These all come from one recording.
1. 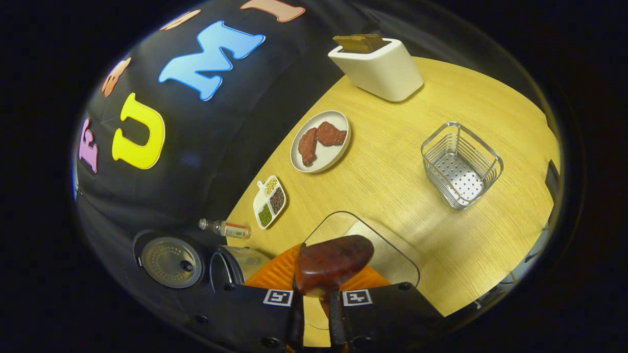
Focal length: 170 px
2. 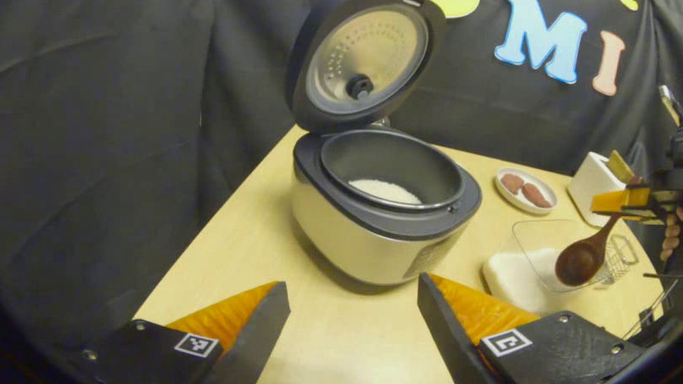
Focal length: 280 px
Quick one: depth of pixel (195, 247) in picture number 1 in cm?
roughly 34.8 centimetres
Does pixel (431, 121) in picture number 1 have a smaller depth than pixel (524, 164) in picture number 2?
yep
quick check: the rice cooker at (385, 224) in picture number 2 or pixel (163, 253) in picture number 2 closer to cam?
the rice cooker at (385, 224) in picture number 2
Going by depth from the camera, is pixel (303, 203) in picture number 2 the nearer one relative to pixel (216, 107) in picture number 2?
yep
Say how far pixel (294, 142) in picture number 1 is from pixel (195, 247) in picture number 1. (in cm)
roughly 49.4 centimetres
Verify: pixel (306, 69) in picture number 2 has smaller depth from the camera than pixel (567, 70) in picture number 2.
yep
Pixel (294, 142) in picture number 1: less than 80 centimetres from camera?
yep
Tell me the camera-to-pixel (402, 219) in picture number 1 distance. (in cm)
roughly 24.4 centimetres
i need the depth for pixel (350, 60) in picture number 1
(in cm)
roughly 24.6 centimetres
